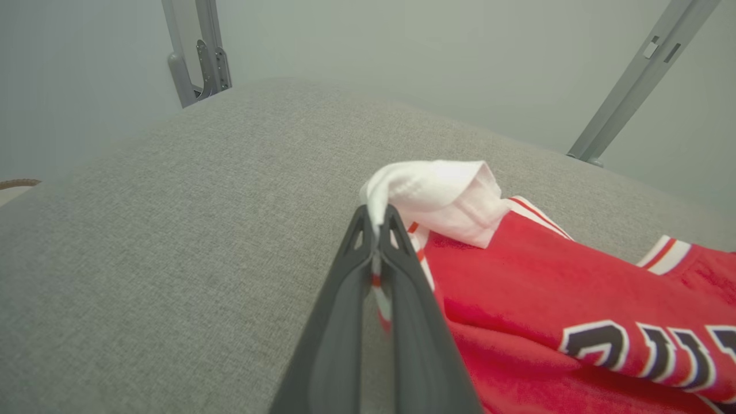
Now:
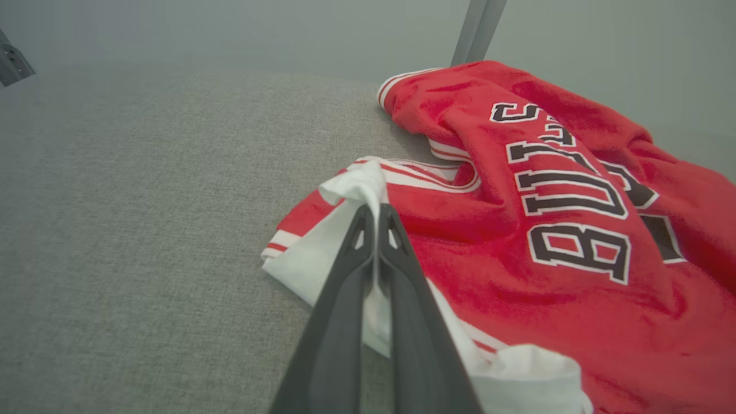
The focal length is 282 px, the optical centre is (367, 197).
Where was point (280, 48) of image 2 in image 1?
[425, 95]
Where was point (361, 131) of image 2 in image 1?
[532, 179]
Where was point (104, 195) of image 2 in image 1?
[354, 176]
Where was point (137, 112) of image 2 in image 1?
[362, 124]
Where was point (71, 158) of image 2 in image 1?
[325, 145]
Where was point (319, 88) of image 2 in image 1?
[489, 137]
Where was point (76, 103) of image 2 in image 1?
[317, 107]
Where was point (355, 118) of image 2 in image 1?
[525, 167]
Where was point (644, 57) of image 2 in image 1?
out of view
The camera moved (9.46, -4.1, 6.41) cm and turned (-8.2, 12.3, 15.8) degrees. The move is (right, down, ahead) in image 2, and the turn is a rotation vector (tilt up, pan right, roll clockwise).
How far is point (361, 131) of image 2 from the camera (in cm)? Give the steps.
Match in image 1: (532, 179)
Lens distortion: small
With the camera's turn undone = (532, 179) rotated by (8.2, -12.3, -15.8) degrees = (447, 108)
Shift in x = 447 - 361 = 86 px
Pixels from centre = 447 - 367 = 80 px
Depth = (focal length * move right - pixels from centre * move ahead) / shift = (282 * 9.46 - 80 * 6.41) / 86 = (2667.72 - 512.8) / 86 = 2154.92 / 86 = 25.1 cm
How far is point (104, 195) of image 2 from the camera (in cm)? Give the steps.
Match in image 1: (354, 176)
Lens distortion: too large to triangulate
Estimated depth ~ 17.2 cm
